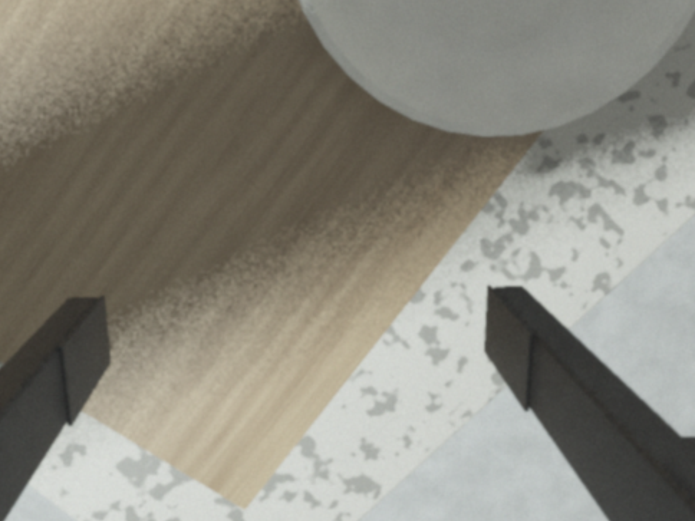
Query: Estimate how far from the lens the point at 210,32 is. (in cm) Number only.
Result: 21.6
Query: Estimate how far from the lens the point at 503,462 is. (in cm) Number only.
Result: 129.3
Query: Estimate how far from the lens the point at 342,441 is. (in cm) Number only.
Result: 26.0
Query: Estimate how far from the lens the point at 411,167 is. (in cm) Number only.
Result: 23.5
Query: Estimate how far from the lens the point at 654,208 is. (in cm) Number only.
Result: 25.0
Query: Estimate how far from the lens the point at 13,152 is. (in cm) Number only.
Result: 21.8
